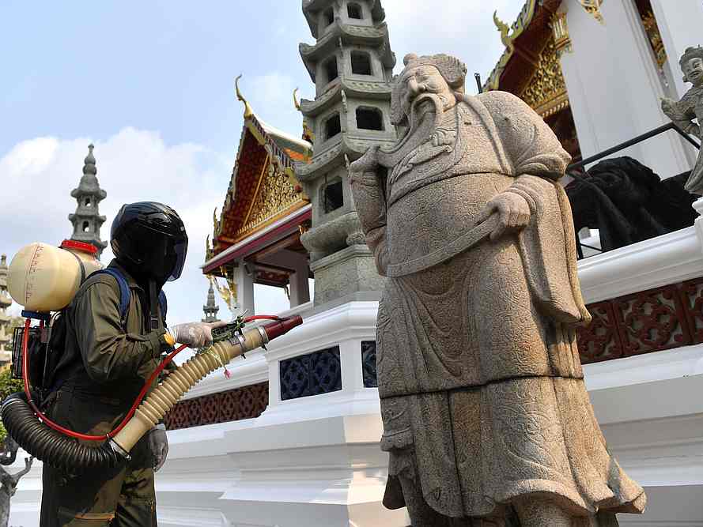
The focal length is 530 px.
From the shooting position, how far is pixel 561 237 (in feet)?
7.12

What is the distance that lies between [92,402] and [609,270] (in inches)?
108

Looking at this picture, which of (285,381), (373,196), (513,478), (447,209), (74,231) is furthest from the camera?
(74,231)

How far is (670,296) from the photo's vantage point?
2912 mm

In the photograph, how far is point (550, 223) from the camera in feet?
7.01

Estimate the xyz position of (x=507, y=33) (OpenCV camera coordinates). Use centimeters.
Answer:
(261, -385, 883)

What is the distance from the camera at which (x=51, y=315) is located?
88.6 inches

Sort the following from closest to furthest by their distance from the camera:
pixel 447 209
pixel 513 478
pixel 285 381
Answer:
1. pixel 513 478
2. pixel 447 209
3. pixel 285 381

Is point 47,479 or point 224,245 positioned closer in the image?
point 47,479

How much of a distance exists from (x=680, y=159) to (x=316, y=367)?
5.47 meters

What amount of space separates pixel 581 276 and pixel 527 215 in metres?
1.30

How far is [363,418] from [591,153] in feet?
20.7

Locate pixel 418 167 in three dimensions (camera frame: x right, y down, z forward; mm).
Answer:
(294, -423, 2305)

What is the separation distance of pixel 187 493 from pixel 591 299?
4305 millimetres

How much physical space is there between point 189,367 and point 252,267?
11.0 m

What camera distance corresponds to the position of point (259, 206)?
12649 millimetres

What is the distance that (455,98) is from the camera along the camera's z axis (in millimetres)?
2486

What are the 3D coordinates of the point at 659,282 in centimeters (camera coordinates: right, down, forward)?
(171, 10, 293)

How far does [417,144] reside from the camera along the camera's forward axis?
2.40 metres

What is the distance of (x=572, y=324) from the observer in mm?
2085

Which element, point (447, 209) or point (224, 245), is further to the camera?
point (224, 245)

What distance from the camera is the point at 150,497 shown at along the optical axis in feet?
7.13

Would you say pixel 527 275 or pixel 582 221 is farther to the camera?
pixel 582 221
